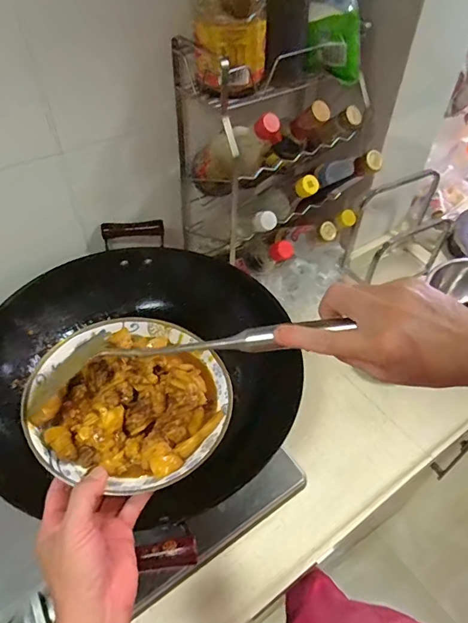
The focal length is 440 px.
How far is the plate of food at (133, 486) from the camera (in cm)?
48.0
